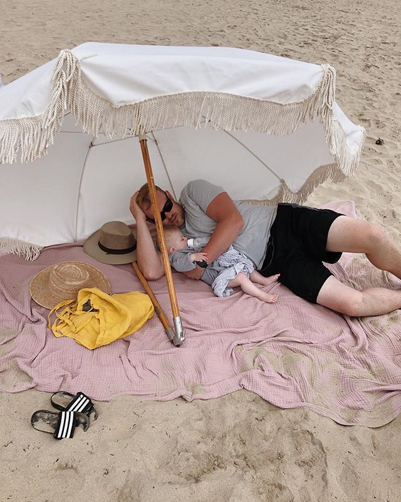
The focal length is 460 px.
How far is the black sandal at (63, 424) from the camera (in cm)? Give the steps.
Opposite edges: (30, 422), (88, 427)
Real size: about 29.2 cm
Size in pixels = sqrt((88 - 30)^2 + (427 - 422)^2) = 58 px
Depth = focal length * real size / size in pixels = 460 * 29.2 / 58 = 231.6 cm
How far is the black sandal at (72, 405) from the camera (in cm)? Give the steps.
Opposite edges: (50, 399), (97, 412)
Real size: about 25.5 cm
Size in pixels = sqrt((97 - 50)^2 + (412 - 399)^2) = 49 px
Depth = focal length * real size / size in pixels = 460 * 25.5 / 49 = 239.4 cm
